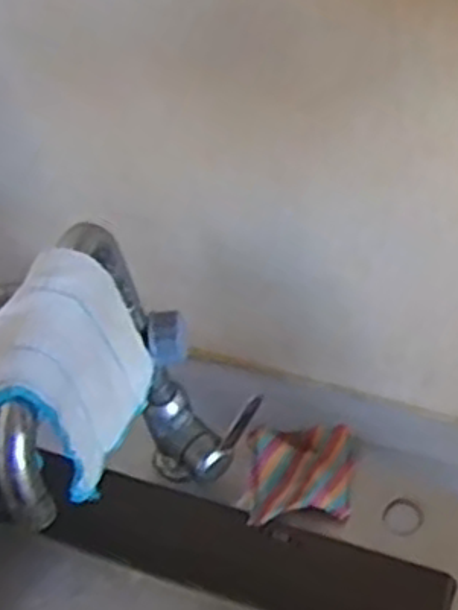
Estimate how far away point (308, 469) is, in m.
0.816
